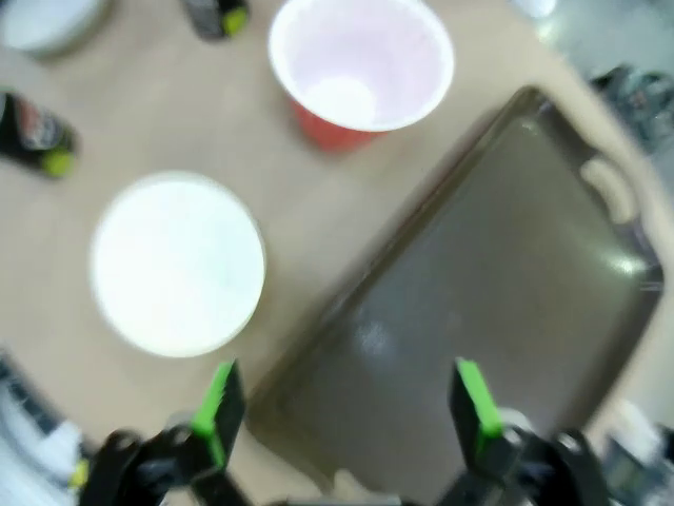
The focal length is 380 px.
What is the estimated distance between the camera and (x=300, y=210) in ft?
0.922

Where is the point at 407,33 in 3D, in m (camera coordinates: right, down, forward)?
(0.040, -0.132, 0.193)

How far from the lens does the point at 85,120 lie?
255mm

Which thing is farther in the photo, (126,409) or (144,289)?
(126,409)

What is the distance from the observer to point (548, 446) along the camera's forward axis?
0.091 metres

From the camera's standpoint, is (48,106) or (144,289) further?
(48,106)

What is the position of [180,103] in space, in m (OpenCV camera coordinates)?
(-0.124, -0.124, 0.267)

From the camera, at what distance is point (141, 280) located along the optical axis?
220 millimetres

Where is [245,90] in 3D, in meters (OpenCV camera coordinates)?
(-0.072, -0.134, 0.274)

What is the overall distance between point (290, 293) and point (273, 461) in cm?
14.2

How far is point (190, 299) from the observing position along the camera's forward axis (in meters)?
0.226

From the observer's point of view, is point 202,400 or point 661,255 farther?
point 661,255

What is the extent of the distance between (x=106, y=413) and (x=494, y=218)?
36.7 cm

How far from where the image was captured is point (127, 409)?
0.265 meters

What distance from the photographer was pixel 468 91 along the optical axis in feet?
0.980

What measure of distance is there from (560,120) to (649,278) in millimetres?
206

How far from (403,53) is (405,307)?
0.184 m

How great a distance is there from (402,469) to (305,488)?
86 millimetres

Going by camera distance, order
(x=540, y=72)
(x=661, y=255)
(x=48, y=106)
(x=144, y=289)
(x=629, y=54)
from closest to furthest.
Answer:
(x=144, y=289) → (x=48, y=106) → (x=540, y=72) → (x=661, y=255) → (x=629, y=54)

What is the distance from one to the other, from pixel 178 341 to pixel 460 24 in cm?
35.6

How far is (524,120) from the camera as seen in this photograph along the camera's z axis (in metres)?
0.304

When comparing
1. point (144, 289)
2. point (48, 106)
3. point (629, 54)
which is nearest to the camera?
point (144, 289)

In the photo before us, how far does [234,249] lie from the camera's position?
8.95 inches
